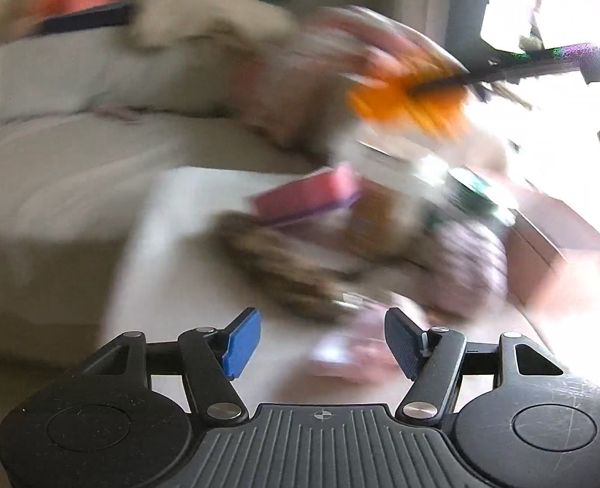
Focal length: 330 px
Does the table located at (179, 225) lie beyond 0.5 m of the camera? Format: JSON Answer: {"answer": false}
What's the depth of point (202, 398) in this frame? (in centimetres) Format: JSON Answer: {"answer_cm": 6.5}
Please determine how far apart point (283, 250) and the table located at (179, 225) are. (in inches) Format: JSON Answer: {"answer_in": 4.0}
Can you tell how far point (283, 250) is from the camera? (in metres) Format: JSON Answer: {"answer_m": 0.237}
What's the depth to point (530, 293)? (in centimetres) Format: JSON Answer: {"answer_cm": 26.1}
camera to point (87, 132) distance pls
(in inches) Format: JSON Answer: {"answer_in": 23.5}
